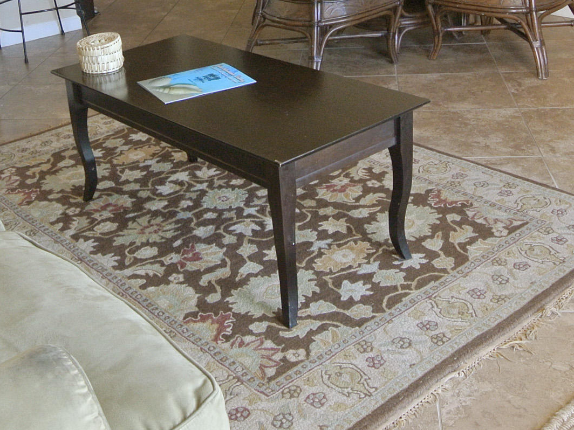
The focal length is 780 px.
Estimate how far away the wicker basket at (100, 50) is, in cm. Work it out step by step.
Edge pixels: (77, 51), (122, 51)
Physical span ≈ 13.9 cm
Span in pixels = 122 − 77 = 45 px
Depth = focal length × physical span / span in pixels = 780 × 13.9 / 45 = 240.9 cm
